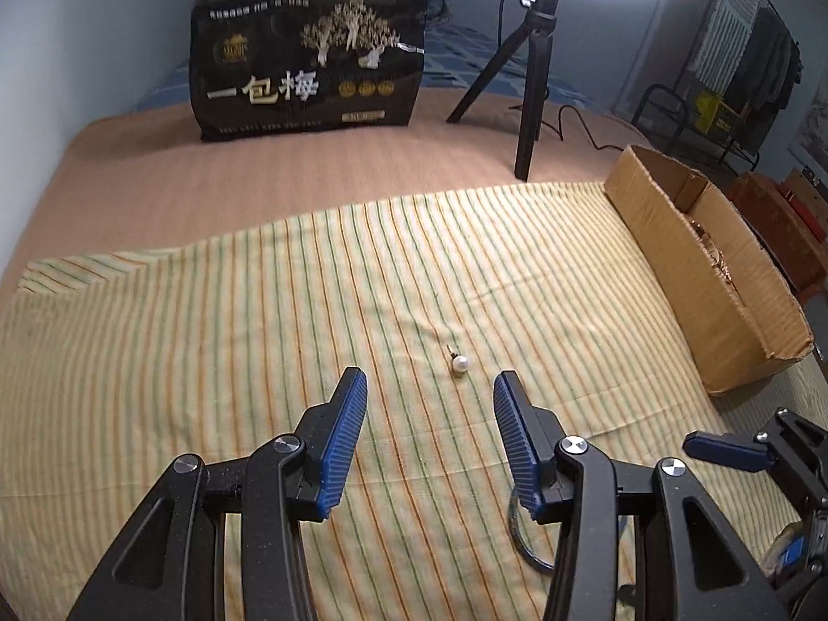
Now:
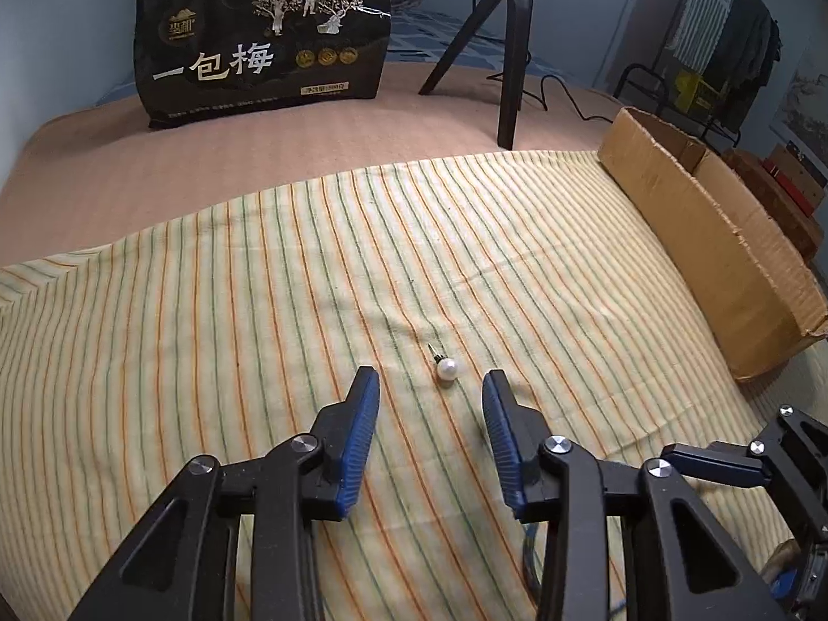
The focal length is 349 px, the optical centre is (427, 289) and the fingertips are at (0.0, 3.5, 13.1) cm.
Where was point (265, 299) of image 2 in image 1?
[320, 303]
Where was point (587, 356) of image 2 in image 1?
[571, 362]
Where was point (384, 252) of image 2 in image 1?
[415, 270]
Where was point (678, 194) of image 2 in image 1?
[669, 228]
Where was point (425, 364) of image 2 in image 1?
[443, 359]
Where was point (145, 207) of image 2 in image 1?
[203, 216]
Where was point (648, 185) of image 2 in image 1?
[645, 218]
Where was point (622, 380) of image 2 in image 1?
[600, 384]
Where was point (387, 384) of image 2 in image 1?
[415, 372]
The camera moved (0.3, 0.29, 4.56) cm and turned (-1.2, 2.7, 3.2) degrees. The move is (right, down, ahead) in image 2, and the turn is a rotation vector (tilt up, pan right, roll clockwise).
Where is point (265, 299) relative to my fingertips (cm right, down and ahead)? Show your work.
Same point in image 1: (320, 303)
Lens distortion: too large to triangulate
Depth ≈ 14.0 cm
Right of the camera ≈ -7.0 cm
Down from the camera ≈ 0.4 cm
Offset = (right, down, depth) − fingertips = (-7.0, 0.4, 14.0) − (0.0, 3.5, 13.1) = (-7.0, -3.1, 0.9) cm
Between the fingers? no
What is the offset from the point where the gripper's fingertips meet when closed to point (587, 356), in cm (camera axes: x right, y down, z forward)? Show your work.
Same point in image 1: (571, 362)
Lens distortion: small
With the camera's turn undone = (571, 362) rotated by (1.2, -2.7, -3.2) degrees = (555, 346)
Shift in x = 555 − 587 = -32 px
Pixels from centre = 555 − 427 = 128 px
Depth = (focal length × move right − pixels from centre × move ahead) ÷ shift = (349 × 0.3 − 128 × 4.56) ÷ (-32) = (104.7 − 583.68) ÷ (-32) = -478.98 ÷ (-32) = 15.0 cm
Right of the camera ≈ 7.5 cm
Down from the camera ≈ 3.1 cm
Offset = (right, down, depth) − fingertips = (7.5, 3.1, 15.0) − (0.0, 3.5, 13.1) = (7.5, -0.4, 1.9) cm
Between the fingers? no
